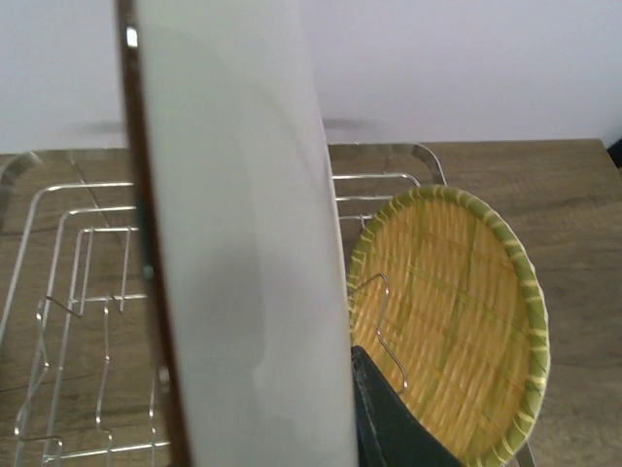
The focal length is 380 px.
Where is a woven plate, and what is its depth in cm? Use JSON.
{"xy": [465, 326], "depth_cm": 22.7}
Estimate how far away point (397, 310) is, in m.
0.283
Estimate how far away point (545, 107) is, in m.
0.419
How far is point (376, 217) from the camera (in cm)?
29.4
